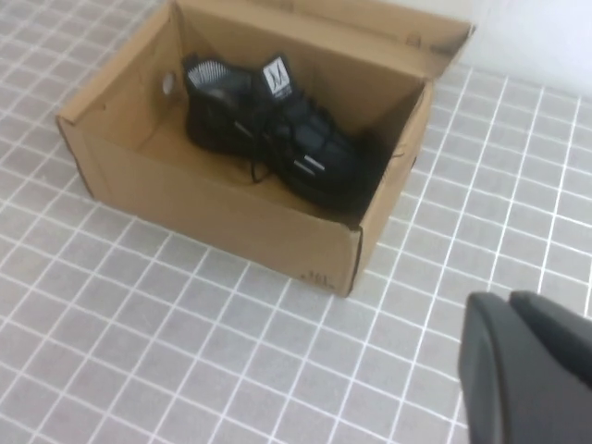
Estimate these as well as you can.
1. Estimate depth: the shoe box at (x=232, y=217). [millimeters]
approximately 533 mm
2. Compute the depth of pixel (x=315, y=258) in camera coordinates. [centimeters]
approximately 52.7 cm
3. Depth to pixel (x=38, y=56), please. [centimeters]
approximately 79.0 cm
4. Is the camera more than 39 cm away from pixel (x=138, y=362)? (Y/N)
Y
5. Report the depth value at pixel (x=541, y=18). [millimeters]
approximately 697 mm
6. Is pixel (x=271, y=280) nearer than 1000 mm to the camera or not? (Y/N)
Y
